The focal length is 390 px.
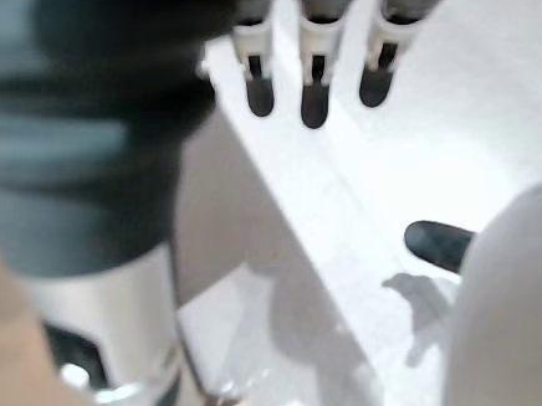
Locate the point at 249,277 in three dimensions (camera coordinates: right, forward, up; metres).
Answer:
(-0.037, 0.656, -0.126)

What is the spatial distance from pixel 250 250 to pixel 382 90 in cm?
51.4

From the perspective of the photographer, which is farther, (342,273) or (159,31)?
(342,273)

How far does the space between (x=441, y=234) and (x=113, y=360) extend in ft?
1.840

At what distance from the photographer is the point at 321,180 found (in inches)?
25.31

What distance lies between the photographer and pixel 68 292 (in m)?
0.070

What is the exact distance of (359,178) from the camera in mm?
624

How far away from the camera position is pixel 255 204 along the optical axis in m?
0.675

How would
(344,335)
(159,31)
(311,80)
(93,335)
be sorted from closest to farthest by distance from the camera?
(159,31), (93,335), (311,80), (344,335)

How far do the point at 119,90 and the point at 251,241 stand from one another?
2.024ft

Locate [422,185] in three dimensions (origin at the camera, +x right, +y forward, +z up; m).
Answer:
(0.224, 0.590, 0.026)

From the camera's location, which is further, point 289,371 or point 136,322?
point 289,371

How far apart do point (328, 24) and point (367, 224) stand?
49.5 cm

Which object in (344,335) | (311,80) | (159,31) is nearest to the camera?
(159,31)

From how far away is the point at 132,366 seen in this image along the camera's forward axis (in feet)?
0.276

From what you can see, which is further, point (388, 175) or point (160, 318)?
point (388, 175)

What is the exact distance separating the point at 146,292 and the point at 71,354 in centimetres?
2.1

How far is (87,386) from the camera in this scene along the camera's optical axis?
3.32 inches

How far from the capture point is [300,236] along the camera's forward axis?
63.9cm

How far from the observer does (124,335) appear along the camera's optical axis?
0.261 feet

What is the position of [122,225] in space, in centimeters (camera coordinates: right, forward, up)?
(-2.6, 6.7, -0.4)

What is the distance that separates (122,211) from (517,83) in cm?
65.4

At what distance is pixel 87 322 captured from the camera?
0.245 feet
